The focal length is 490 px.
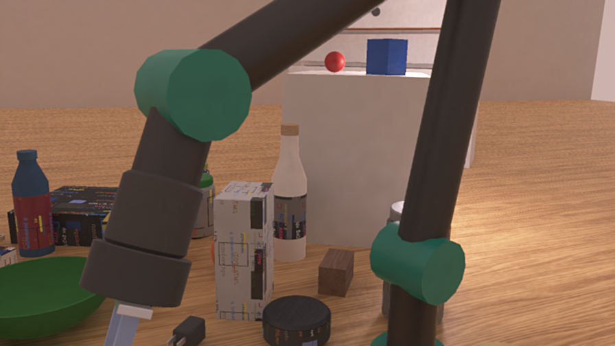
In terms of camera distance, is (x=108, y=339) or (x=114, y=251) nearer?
(x=114, y=251)

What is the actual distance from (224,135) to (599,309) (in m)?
0.622

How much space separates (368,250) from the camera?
89.8cm

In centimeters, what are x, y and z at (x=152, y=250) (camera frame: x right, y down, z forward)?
(-10.5, 5.3, 33.4)

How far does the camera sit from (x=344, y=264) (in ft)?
2.390

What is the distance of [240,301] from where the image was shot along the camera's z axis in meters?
0.645

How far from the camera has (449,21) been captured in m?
0.474

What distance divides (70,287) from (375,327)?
42.8cm

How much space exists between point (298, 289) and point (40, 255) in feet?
1.491

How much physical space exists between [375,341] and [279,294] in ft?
0.700

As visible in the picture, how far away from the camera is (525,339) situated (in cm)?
62.0

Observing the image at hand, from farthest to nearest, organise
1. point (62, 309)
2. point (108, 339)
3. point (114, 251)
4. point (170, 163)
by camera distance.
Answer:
point (62, 309) > point (108, 339) > point (170, 163) > point (114, 251)

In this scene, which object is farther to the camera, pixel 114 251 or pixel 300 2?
pixel 300 2

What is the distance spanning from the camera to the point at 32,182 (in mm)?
816

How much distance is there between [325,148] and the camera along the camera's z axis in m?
0.886

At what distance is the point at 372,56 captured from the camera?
3.007 feet

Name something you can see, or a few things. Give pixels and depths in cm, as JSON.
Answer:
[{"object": "block", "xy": [386, 57], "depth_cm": 88.8}, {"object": "bottle", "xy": [289, 199], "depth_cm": 81.6}, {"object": "ball", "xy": [334, 62], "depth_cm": 99.1}, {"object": "bowl", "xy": [44, 294], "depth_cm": 68.6}]

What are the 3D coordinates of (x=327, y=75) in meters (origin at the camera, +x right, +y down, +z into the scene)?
(0.034, -0.168, 0.857)
